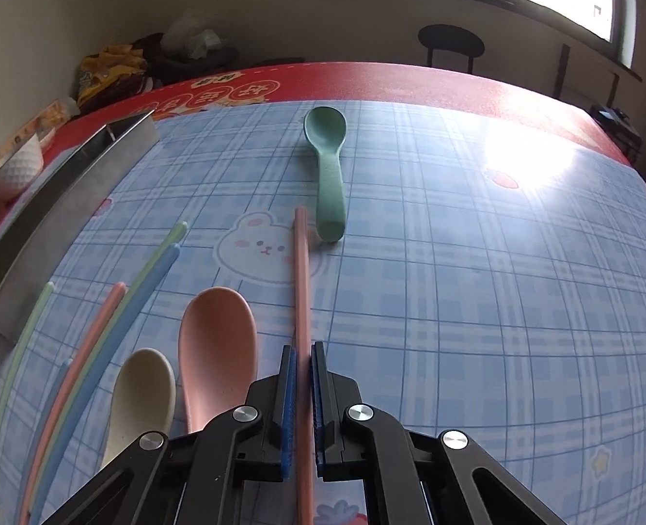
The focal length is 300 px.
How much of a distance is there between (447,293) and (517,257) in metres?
0.060

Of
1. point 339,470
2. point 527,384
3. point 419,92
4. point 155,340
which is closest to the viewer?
point 339,470

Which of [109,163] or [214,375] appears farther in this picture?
[109,163]

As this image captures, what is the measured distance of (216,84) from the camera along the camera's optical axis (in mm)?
415

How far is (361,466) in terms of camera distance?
0.204 ft

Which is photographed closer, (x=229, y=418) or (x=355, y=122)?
(x=229, y=418)

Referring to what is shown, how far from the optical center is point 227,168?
230 mm

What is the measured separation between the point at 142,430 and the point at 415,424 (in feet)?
0.375

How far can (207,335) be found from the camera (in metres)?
0.119

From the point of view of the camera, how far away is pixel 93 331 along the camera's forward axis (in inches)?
5.27

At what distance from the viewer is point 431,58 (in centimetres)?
88.3

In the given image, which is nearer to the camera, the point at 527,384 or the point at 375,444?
the point at 375,444

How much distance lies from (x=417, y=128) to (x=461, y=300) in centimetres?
18.7

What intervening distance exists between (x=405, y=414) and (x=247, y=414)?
0.226ft

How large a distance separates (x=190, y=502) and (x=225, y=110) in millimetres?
377

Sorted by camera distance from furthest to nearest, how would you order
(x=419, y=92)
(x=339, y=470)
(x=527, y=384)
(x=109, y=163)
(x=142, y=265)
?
(x=419, y=92) → (x=109, y=163) → (x=142, y=265) → (x=527, y=384) → (x=339, y=470)

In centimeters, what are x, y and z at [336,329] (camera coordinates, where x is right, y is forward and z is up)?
(0.6, 13.6, -3.1)

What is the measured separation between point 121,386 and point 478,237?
8.16 inches

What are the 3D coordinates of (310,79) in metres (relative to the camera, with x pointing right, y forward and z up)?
(-0.013, 0.372, 0.263)

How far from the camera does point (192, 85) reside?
443 mm

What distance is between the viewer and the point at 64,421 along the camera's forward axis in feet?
0.325

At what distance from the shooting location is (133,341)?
13.6 cm

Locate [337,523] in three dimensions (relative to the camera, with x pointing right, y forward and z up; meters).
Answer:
(0.008, 0.082, -0.098)
